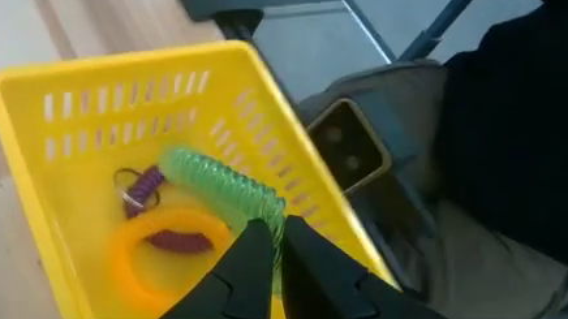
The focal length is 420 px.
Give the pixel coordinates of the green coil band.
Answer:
[219,184]

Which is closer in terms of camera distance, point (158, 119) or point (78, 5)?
point (158, 119)

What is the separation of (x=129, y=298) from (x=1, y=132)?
82 millimetres

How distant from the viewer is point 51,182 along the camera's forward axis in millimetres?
177

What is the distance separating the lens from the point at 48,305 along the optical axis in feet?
0.513

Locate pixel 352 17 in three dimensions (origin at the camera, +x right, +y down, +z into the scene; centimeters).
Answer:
(30.8, -65.3, 198.7)

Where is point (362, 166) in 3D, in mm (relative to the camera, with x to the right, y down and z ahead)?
(40, 3, 227)

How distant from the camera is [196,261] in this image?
190 mm

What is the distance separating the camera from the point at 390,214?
0.239 m

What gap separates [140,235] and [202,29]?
155 millimetres

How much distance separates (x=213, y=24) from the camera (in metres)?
0.279

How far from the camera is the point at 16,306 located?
0.151m

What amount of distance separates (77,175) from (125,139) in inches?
1.07

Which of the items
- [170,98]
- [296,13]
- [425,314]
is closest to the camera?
[425,314]

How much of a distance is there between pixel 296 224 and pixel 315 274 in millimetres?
28

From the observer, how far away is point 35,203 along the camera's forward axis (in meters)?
0.118

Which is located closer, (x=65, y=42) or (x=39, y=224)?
(x=39, y=224)

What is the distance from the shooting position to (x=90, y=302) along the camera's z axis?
0.163 m

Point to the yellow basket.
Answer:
(34, 173)
